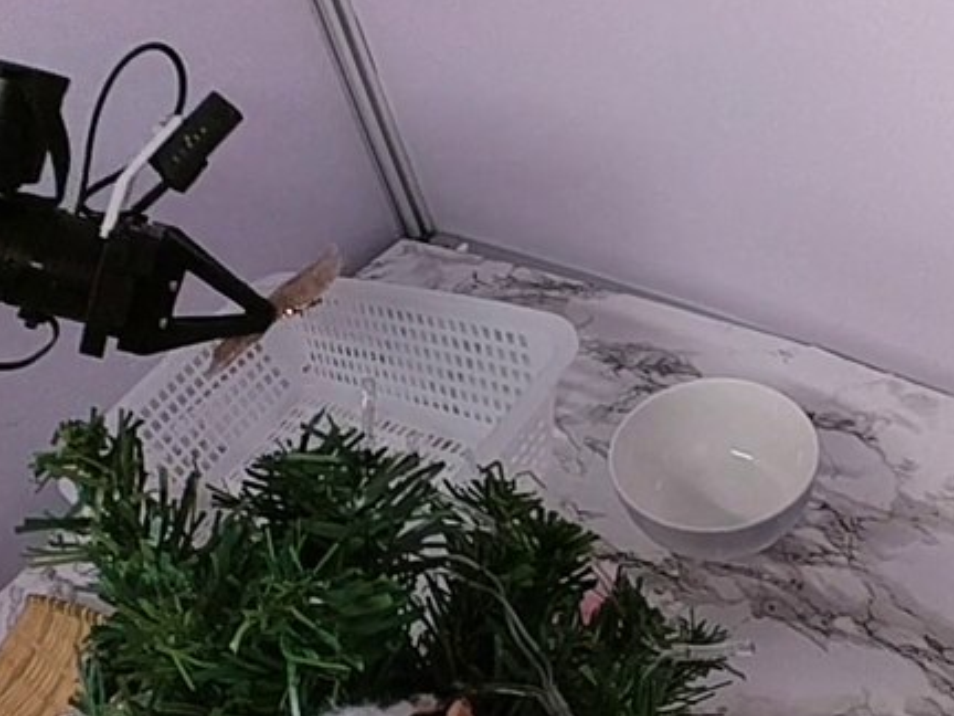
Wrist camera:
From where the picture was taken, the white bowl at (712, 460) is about 46.3 cm away.
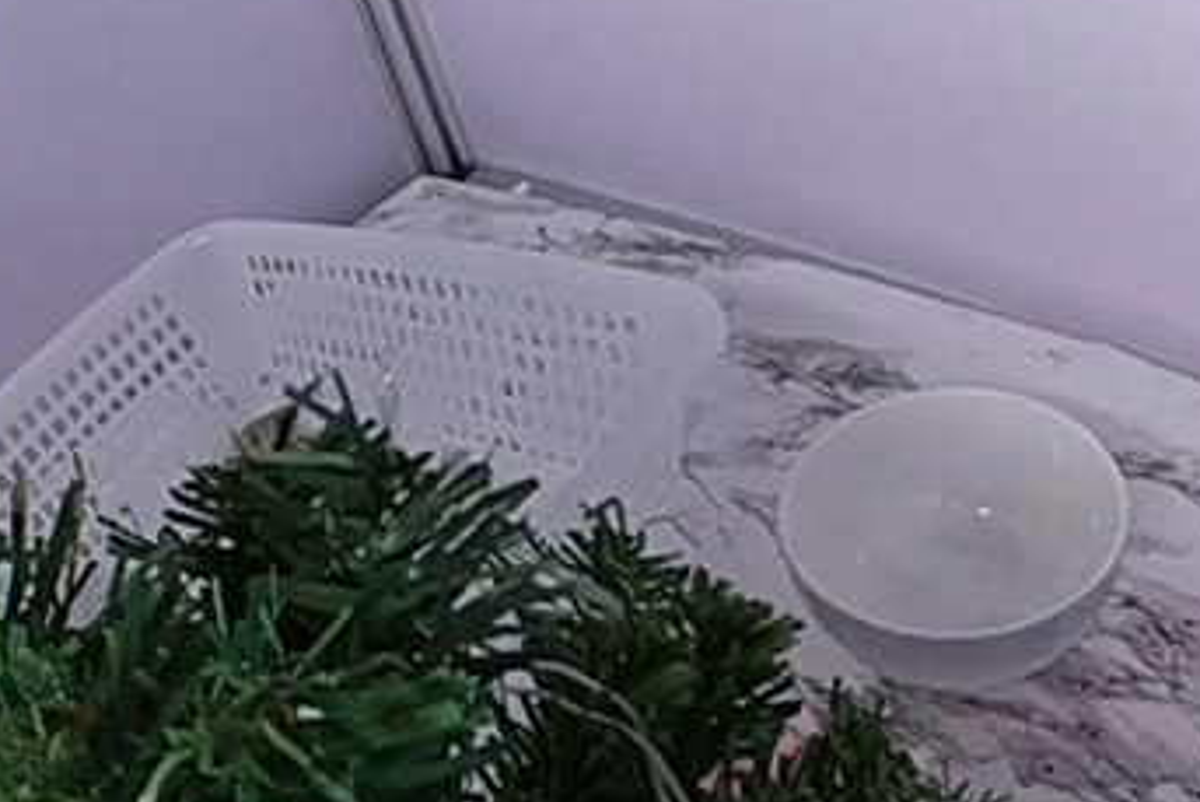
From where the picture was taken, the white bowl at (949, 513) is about 43.8 cm away.
